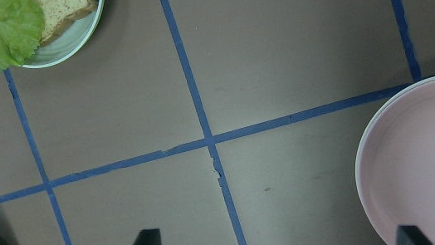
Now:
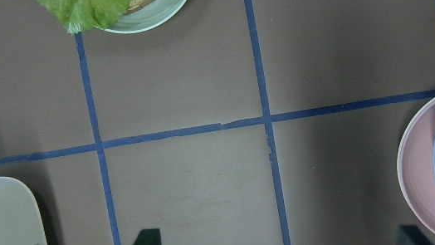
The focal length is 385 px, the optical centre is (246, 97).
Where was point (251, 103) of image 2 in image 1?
[190, 125]
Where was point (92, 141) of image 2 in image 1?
[40, 181]
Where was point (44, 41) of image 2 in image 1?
out of view
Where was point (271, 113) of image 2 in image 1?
[213, 133]
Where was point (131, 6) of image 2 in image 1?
[44, 36]
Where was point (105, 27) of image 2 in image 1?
[23, 63]
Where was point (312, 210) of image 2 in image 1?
[274, 236]
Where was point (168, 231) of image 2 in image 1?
out of view
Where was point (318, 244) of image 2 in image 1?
out of view
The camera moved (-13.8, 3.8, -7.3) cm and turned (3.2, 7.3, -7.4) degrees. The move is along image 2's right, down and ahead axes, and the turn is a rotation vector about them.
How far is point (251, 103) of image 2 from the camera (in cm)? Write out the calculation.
In image 1: (190, 125)
Lens distortion: small
Corrected for the turn = (190, 125) rotated by (-3.2, -7.3, 7.4) degrees = (134, 137)
Disparity in x = 134 - 251 = -117 px
Pixels from centre = 134 - 246 = -112 px
Depth = (focal length * move right - pixels from centre * move ahead) / disparity = (385 * (-13.8) - (-112) * (-7.3)) / (-117) = (-5313 - 817.6) / (-117) = -6130.6 / (-117) = 52.4 cm
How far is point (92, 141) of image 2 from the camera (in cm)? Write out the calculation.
In image 1: (40, 181)
Lens distortion: small
Corrected for the turn = (40, 181) rotated by (-3.2, -7.3, 7.4) degrees = (-43, 178)
Disparity in x = -43 - 92 = -135 px
Pixels from centre = -43 - 246 = -289 px
Depth = (focal length * move right - pixels from centre * move ahead) / disparity = (385 * (-13.8) - (-289) * (-7.3)) / (-135) = (-5313 - 2109.7) / (-135) = -7422.7 / (-135) = 55.0 cm
